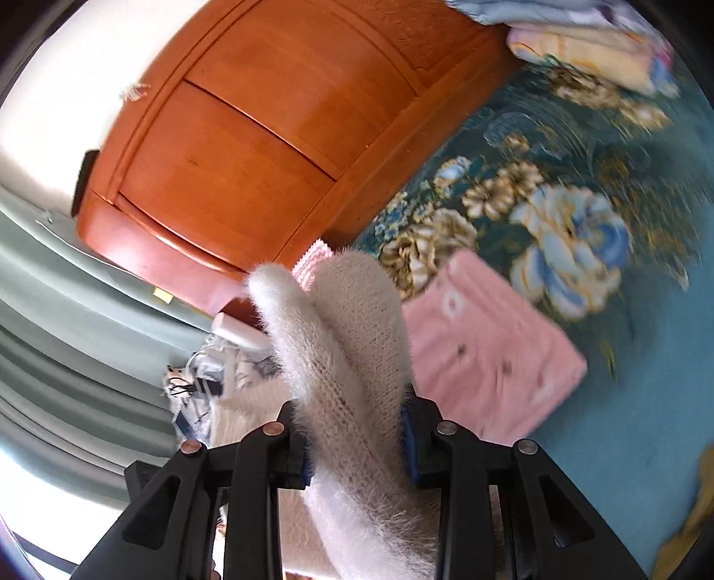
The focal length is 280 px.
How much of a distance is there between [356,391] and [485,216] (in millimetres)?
380

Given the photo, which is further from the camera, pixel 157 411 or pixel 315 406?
pixel 157 411

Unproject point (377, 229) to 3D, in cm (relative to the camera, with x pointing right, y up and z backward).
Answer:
(4.3, 15.7, -54.1)

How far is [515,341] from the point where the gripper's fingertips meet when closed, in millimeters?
186

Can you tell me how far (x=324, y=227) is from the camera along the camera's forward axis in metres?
0.546

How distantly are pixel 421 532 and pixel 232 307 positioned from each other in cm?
60.6

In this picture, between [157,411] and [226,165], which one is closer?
[226,165]

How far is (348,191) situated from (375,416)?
19.67 inches

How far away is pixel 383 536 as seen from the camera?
71 mm

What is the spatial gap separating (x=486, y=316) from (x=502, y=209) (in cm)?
20.8

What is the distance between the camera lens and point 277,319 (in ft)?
0.341

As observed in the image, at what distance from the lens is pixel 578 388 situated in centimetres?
20.3

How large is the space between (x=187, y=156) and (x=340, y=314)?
0.460 m

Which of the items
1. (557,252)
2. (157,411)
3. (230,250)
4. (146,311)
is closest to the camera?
(557,252)

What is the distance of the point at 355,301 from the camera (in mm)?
116

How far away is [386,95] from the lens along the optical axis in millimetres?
407

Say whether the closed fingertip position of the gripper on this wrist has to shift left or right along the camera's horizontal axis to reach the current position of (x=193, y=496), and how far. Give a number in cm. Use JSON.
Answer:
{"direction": "left", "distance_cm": 4.2}

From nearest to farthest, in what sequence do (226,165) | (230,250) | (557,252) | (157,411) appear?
(557,252) < (226,165) < (230,250) < (157,411)

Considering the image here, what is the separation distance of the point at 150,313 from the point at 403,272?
0.744 m

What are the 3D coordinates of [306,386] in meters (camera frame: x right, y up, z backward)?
(-0.017, -0.028, -0.092)

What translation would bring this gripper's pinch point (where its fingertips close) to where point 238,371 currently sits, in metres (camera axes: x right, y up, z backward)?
(-0.270, -0.110, -0.440)

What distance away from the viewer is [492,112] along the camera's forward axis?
16.52 inches

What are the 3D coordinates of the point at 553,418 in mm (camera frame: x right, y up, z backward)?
(203, -114, -212)

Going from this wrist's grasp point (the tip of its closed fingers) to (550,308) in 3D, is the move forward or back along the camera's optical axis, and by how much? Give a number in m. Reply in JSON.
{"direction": "forward", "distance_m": 0.134}

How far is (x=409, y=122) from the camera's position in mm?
456

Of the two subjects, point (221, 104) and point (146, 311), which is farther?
point (146, 311)

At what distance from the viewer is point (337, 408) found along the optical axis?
0.088m
